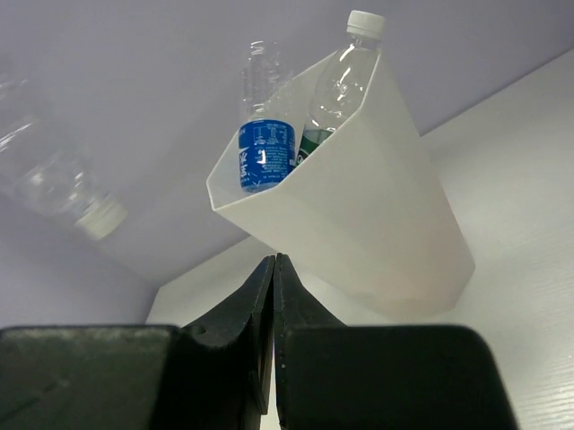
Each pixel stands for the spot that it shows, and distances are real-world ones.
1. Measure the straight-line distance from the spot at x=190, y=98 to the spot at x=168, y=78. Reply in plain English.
The direct distance between the spot at x=190, y=98 and the spot at x=168, y=78 works out to 5.2 cm.
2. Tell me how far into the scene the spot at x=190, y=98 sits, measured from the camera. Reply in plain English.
The scene depth at the spot at x=190, y=98 is 66.7 cm.
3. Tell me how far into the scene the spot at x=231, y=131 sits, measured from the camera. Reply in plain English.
The depth of the spot at x=231, y=131 is 70.8 cm.
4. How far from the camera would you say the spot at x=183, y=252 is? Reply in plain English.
From where the picture was taken, the spot at x=183, y=252 is about 96.7 cm away.
